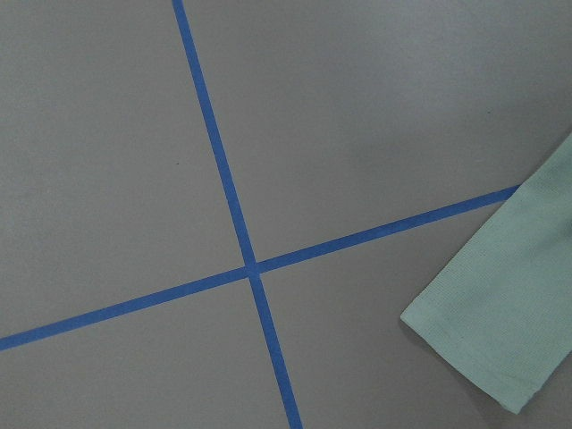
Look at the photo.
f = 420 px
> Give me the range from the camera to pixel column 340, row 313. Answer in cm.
35.5 cm
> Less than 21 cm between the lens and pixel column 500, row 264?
no
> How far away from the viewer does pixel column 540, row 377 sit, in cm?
33.7 cm
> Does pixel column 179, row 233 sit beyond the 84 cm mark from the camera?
no
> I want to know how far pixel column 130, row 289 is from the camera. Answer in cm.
35.7 cm
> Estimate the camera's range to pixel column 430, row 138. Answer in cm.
39.0 cm
